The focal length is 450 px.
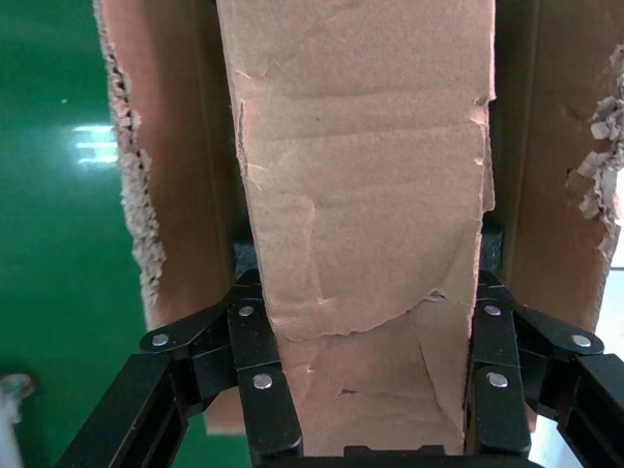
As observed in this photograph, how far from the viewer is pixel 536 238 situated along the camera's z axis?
1.175 feet

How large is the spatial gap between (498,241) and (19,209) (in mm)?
1200

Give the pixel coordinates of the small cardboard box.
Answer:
[360, 197]

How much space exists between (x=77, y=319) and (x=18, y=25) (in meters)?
0.763

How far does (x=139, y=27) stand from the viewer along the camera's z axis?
0.278m

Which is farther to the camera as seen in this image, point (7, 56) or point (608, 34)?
point (7, 56)

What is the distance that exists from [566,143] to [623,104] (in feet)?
0.176

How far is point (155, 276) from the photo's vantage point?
0.986 feet

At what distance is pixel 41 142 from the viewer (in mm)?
1097

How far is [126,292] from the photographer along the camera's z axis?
4.112 feet

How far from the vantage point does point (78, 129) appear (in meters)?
1.073

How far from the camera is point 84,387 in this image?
1.426 metres

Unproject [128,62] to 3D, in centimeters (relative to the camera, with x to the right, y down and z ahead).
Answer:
(-10.5, -9.8, 26.6)

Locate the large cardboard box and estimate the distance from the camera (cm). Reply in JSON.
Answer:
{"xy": [557, 197], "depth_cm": 32.3}

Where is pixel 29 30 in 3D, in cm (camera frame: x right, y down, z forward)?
(-60.2, -43.5, 99.6)

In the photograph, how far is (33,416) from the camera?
149.1 cm

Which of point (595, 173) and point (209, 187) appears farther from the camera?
point (209, 187)

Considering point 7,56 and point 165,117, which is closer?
point 165,117

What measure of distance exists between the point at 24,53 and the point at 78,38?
0.435ft
